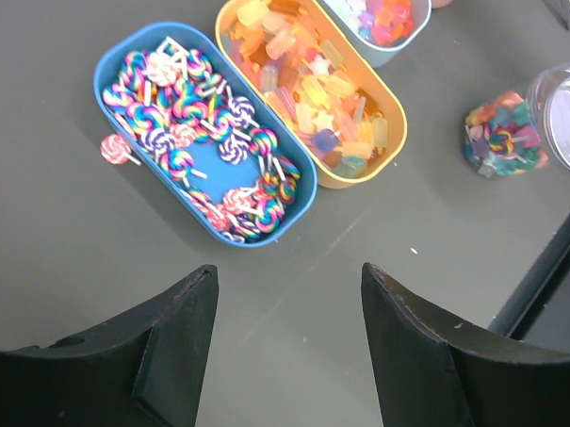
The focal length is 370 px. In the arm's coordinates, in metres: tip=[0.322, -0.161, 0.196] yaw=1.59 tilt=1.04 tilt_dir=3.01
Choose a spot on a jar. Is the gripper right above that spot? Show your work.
Jar: at (512, 131)
Going straight down, the gripper lands at: (239, 278)
Error right in the image ≈ 0.253 m
Error up in the image ≈ 0.138 m
Image right, in the arm's axes = (cos(yaw), sin(yaw)) = (cos(1.59), sin(1.59)) = (-0.019, 1.000)
Image up, in the arm's axes = (-sin(yaw), cos(yaw)) = (-1.000, -0.019)
Move = error right × image right + error up × image up = 0.253 × (-0.019, 1.000) + 0.138 × (-1.000, -0.019) = (-0.143, 0.250) m
Target = tip + move = (0.322, -0.161) + (-0.143, 0.250) = (0.179, 0.089) m
Length of the move = √((-0.143)² + 0.250²) = 0.288 m
Lined up (within 0.02 m)? 0.288 ≥ 0.02, so no
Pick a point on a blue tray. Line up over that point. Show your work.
Blue tray: at (225, 176)
Going straight down, the gripper lands at: (239, 278)
Error right in the image ≈ -0.014 m
Error up in the image ≈ 0.088 m
Image right, in the arm's axes = (cos(yaw), sin(yaw)) = (cos(1.59), sin(1.59)) = (-0.019, 1.000)
Image up, in the arm's axes = (-sin(yaw), cos(yaw)) = (-1.000, -0.019)
Move = error right × image right + error up × image up = -0.014 × (-0.019, 1.000) + 0.088 × (-1.000, -0.019) = (-0.088, -0.016) m
Target = tip + move = (0.322, -0.161) + (-0.088, -0.016) = (0.234, -0.177) m
Length of the move = √((-0.088)² + (-0.016)²) = 0.089 m
Lined up to begin with (within 0.02 m)? 0.089 ≥ 0.02, so no
